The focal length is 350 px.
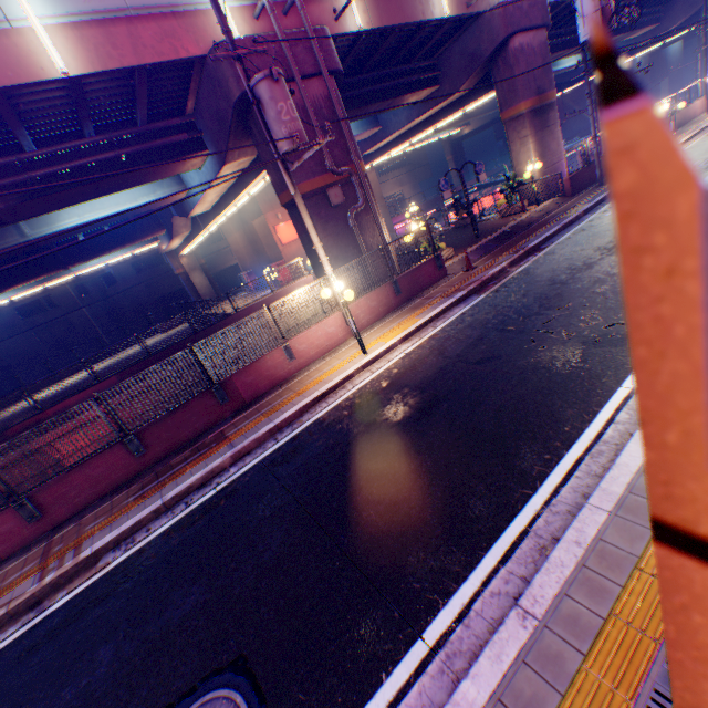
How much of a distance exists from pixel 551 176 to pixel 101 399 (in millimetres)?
21132

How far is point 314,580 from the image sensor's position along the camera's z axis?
457 cm

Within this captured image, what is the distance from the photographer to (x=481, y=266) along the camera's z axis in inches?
534

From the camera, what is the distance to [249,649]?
4.10m

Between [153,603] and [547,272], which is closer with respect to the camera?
[153,603]

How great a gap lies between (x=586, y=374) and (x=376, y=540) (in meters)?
4.46

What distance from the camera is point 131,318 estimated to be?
46.7 m

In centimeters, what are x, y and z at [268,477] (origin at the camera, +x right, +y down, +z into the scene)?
(-170, 245, 702)

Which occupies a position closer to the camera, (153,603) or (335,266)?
(153,603)

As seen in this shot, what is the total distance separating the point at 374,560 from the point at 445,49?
23962mm

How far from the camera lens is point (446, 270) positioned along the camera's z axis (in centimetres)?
1395

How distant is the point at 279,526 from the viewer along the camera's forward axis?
570 cm

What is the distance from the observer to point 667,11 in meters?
32.8

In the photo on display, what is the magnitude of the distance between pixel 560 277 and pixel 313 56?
10528 millimetres

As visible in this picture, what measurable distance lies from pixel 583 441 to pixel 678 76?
244 feet

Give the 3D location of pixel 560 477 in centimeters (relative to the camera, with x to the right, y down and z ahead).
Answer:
(263, 157, 452)

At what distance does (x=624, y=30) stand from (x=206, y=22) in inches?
1509

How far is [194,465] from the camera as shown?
8227 millimetres

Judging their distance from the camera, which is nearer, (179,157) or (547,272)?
(547,272)

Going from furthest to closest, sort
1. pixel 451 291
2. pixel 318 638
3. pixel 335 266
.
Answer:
pixel 335 266 > pixel 451 291 > pixel 318 638

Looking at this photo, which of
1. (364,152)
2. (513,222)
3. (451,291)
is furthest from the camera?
(364,152)

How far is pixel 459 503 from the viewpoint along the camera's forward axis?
4750 mm

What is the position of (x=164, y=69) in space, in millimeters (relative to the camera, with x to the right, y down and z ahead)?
(-5820, -8738, 10859)
